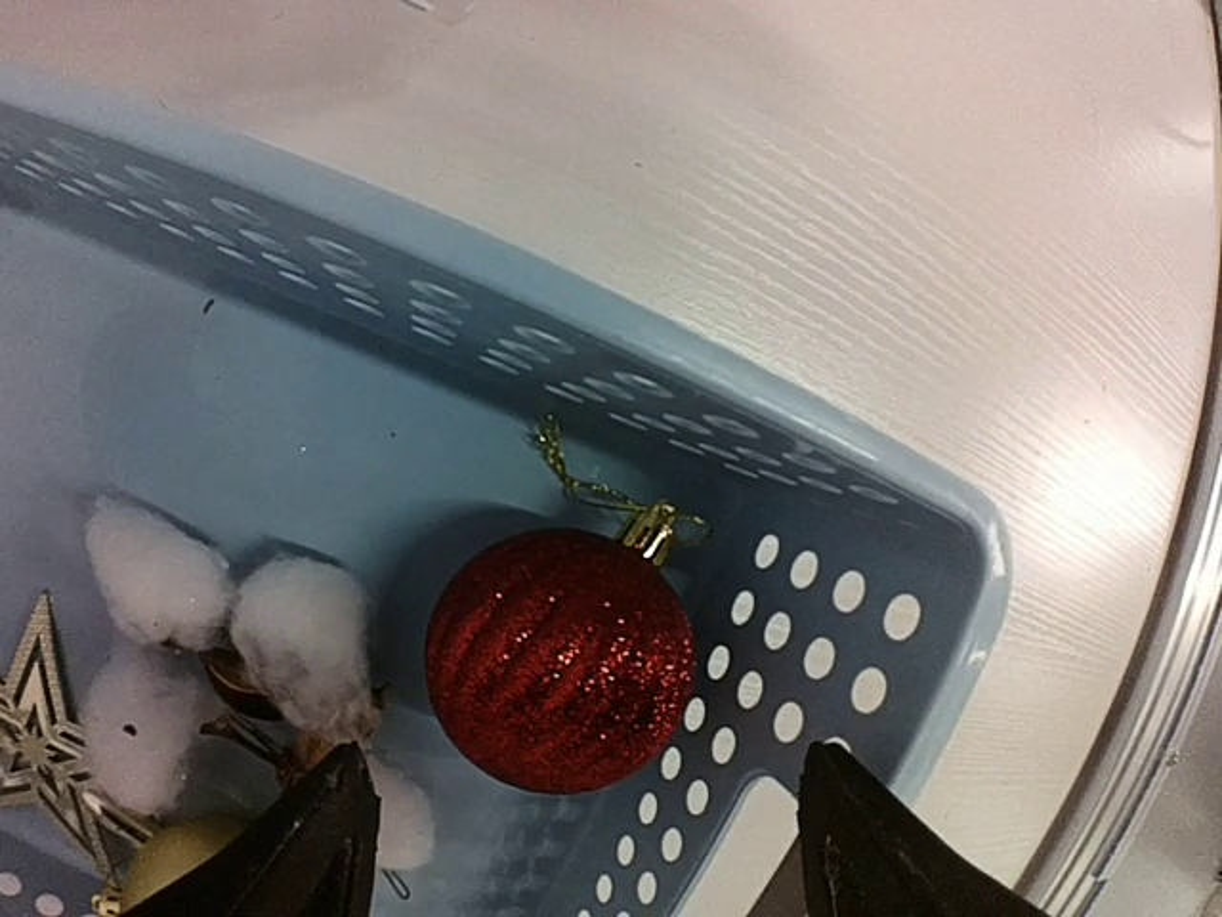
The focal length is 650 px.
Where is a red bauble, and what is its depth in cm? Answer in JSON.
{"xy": [562, 658], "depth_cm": 11.6}
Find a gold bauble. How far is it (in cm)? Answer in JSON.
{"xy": [180, 849], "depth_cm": 11.6}
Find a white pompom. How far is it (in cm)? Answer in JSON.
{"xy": [167, 587], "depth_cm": 11.5}
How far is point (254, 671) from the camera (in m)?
0.127
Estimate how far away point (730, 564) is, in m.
0.156
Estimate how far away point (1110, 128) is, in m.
0.203
